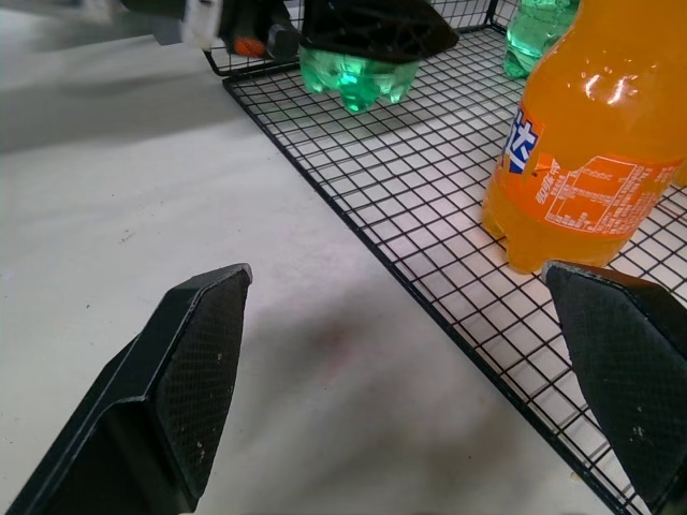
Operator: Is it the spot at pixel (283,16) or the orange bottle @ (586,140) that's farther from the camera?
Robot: The spot at pixel (283,16).
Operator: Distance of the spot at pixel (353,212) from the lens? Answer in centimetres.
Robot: 20.3 cm.
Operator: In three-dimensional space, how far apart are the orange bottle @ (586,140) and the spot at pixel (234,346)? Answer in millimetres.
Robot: 127 mm.
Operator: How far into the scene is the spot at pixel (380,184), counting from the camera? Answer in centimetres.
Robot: 22.0 cm.
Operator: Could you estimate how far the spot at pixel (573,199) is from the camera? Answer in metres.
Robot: 0.149 m.
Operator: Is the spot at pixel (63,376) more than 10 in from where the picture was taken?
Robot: Nope.
